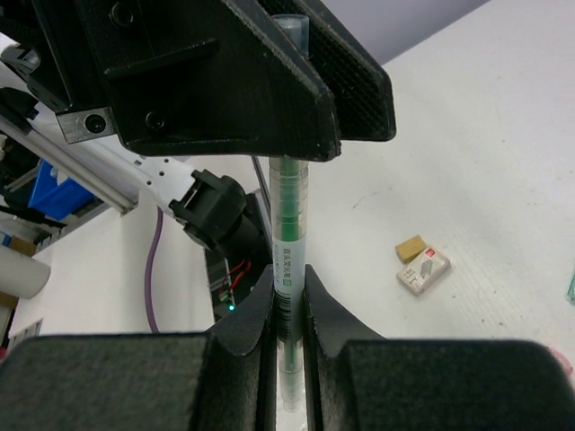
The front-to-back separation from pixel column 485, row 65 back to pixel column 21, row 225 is 170.2 cm.
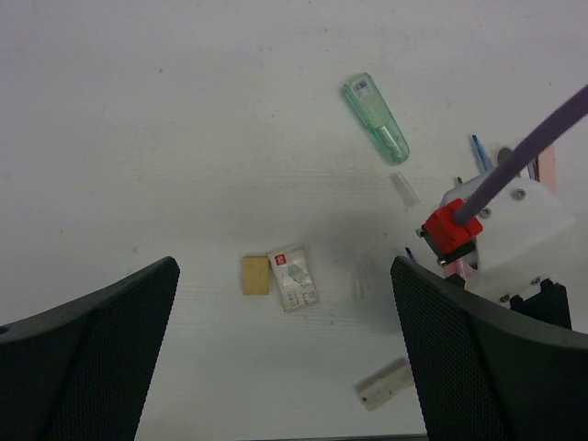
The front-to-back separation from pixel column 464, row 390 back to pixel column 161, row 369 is 22.0 cm.
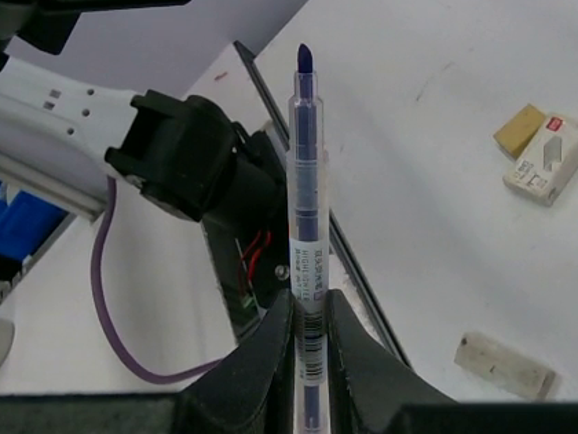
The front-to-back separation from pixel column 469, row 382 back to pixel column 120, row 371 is 26.0 cm.
